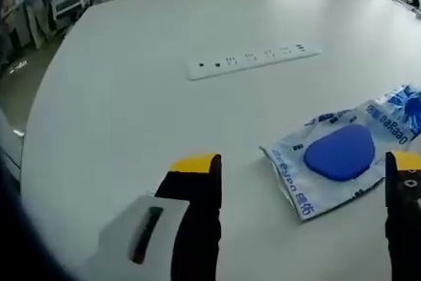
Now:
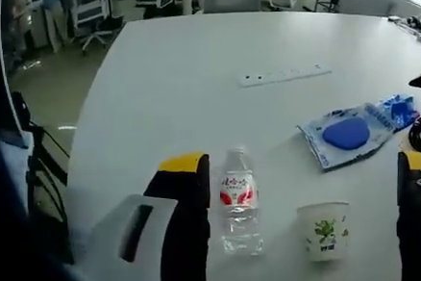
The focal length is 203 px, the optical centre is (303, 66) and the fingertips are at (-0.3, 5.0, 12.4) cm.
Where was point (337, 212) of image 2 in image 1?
out of view
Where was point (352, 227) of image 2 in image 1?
out of view
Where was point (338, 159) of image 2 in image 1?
[327, 199]
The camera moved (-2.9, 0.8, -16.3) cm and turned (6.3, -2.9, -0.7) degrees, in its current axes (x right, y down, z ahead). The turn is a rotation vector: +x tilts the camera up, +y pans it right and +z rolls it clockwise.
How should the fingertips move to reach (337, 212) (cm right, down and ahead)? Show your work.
In image 1: out of view, so can't triangulate
Depth by eye ≈ 20.6 cm
Right of the camera ≈ 4.3 cm
Down from the camera ≈ 18.4 cm
Offset = (right, down, depth) - fingertips = (4.3, 18.4, 20.6) - (-0.3, 5.0, 12.4) = (4.6, 13.4, 8.2) cm
If I closed now, would that point be between the fingertips? no
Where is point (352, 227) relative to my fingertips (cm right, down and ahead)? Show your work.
In image 1: out of view, so can't triangulate
Depth by eye ≈ 23.4 cm
Right of the camera ≈ 7.5 cm
Down from the camera ≈ 24.9 cm
Offset = (right, down, depth) - fingertips = (7.5, 24.9, 23.4) - (-0.3, 5.0, 12.4) = (7.8, 19.9, 11.0) cm
If I closed now, would that point be between the fingertips? no
